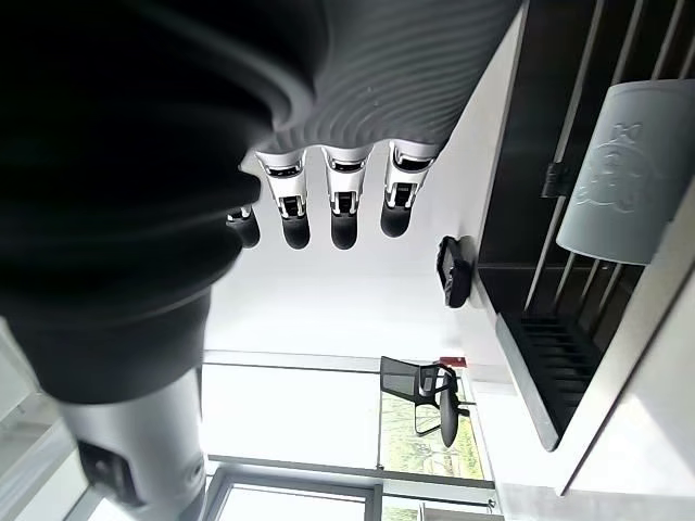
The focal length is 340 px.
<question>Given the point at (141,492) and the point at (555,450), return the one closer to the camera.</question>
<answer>the point at (141,492)</answer>
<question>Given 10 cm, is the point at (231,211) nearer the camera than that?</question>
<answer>yes</answer>
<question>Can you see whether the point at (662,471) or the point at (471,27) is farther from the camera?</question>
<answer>the point at (662,471)</answer>
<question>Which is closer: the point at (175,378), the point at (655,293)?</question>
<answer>the point at (175,378)</answer>
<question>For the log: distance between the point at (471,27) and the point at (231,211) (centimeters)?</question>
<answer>5.8 cm</answer>
